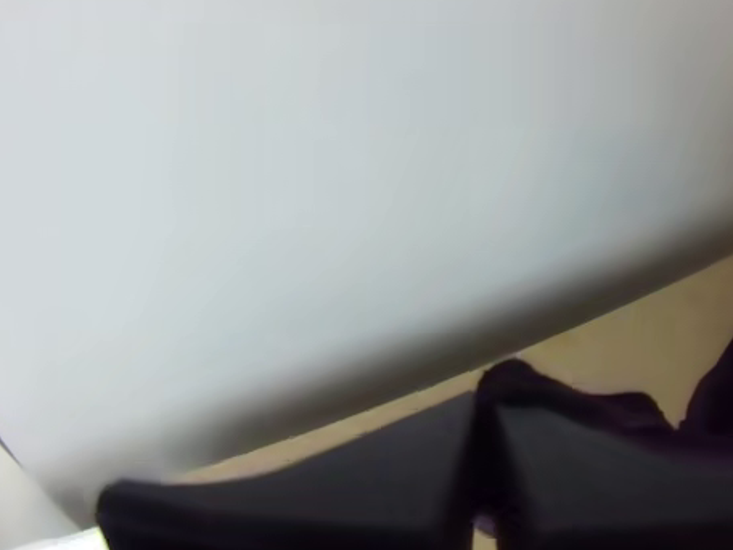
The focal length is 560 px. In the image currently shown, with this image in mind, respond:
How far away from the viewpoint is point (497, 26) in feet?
2.09

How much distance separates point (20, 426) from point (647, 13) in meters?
1.23

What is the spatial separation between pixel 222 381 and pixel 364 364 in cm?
23.2

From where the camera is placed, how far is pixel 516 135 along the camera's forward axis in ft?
2.37

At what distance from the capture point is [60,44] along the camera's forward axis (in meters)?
0.56

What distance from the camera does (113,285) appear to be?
29.35 inches

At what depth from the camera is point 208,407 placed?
88.5 centimetres

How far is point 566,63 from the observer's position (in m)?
0.67

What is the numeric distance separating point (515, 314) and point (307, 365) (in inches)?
13.67

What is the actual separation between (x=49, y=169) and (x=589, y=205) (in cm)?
78.9

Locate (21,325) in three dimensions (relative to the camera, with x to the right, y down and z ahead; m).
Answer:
(-0.552, 0.080, 0.751)

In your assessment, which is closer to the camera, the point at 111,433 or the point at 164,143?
the point at 164,143

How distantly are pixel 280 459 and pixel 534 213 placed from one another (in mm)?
499

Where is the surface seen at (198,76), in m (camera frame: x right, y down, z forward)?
(-0.210, -0.232, 0.617)

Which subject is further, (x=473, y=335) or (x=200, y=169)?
(x=473, y=335)

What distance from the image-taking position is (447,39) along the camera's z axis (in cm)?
63.7

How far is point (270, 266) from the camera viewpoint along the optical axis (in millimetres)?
771

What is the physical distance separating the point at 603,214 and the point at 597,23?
0.31 m

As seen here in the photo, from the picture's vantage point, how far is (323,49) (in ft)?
2.05

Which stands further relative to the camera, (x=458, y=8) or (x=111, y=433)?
(x=111, y=433)

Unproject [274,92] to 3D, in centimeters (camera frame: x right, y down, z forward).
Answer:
(-11.8, -21.8, 64.4)
